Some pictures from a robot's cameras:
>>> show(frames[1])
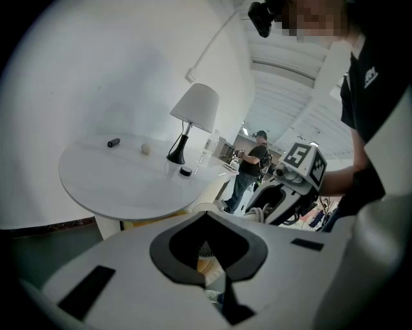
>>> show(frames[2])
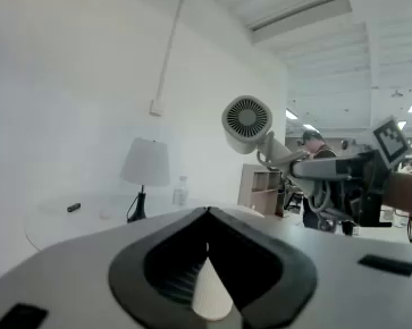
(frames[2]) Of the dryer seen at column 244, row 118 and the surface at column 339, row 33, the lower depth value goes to the dryer seen at column 244, row 118.
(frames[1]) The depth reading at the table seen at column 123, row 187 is 18.4 cm.
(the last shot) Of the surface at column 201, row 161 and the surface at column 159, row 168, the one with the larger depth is the surface at column 201, row 161.
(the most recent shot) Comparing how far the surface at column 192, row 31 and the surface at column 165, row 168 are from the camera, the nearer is the surface at column 165, row 168.
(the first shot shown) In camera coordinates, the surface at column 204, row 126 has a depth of 37.8 cm.
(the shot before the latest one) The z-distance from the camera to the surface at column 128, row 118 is 48.1 cm.
